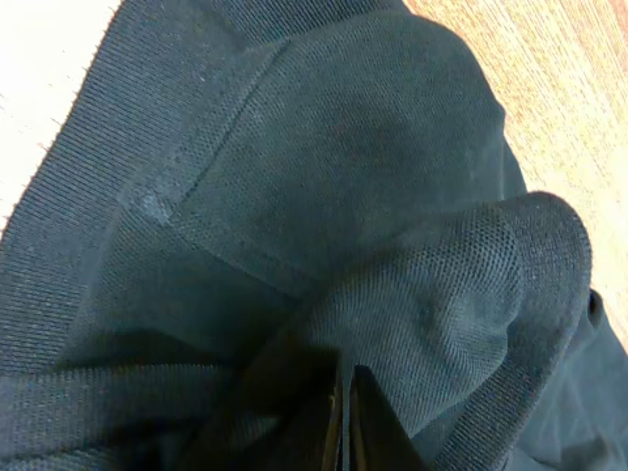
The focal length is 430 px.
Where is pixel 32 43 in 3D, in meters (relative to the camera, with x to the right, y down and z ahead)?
(-0.068, -0.047, 0.108)

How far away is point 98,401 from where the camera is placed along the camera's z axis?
92 millimetres

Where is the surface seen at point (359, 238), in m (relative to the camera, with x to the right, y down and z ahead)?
(0.016, 0.001, 0.147)

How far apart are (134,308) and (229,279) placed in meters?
0.027

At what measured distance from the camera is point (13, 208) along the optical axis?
0.108 metres

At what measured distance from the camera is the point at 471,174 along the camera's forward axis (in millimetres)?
168

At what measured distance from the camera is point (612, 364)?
263 mm

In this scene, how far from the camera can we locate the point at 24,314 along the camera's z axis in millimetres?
108

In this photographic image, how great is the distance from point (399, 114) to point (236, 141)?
0.198 ft

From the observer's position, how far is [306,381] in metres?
0.101

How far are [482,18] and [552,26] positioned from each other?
0.054 metres

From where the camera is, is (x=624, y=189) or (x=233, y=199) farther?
(x=624, y=189)

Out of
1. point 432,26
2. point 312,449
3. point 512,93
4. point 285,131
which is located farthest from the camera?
point 512,93

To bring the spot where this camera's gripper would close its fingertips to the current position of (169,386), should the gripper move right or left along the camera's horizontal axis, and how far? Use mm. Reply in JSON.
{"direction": "left", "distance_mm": 41}

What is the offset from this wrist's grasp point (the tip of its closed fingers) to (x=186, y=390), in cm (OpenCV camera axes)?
(-3.7, 0.3, 0.8)

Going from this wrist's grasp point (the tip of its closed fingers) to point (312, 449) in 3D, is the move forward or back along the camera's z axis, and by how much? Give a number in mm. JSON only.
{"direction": "back", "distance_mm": 35}

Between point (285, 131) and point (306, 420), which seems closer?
point (306, 420)

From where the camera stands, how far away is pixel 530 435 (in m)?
0.203

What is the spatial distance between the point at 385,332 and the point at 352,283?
14 millimetres

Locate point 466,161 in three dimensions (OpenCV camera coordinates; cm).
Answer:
(6.1, -3.0, 16.6)

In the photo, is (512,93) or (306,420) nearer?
(306,420)

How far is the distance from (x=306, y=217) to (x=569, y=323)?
0.081 m

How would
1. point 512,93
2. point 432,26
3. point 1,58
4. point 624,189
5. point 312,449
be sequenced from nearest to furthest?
point 312,449, point 1,58, point 432,26, point 512,93, point 624,189

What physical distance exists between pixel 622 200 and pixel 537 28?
0.135m

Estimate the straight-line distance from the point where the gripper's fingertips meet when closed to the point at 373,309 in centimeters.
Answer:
1.9

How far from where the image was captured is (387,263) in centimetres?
10.0

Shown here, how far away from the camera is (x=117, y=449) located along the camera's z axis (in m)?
0.092
